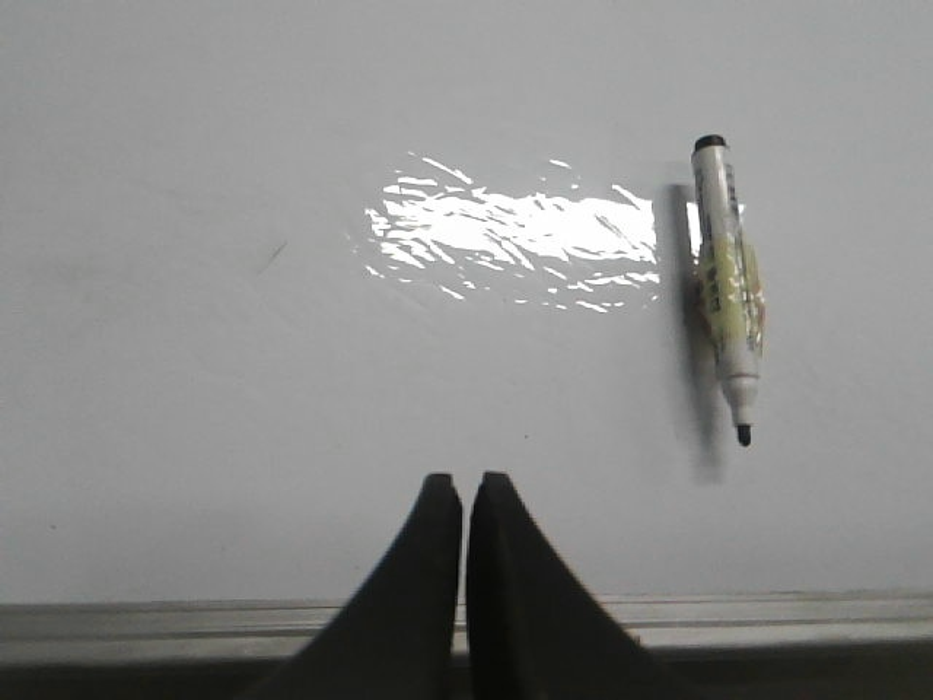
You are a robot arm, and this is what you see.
(1) Figure out the length of the marker at (734, 302).
[A] 2 in
[B] 1 in
[C] 9 in
[D] 5 in
Solution: D
(2) For the marker at (734, 302), is its width over 2 in?
[A] No
[B] Yes
Solution: A
(3) What is the distance between the camera and the marker at (734, 302)?
[A] 18 in
[B] 11 in
[C] 31 in
Solution: B
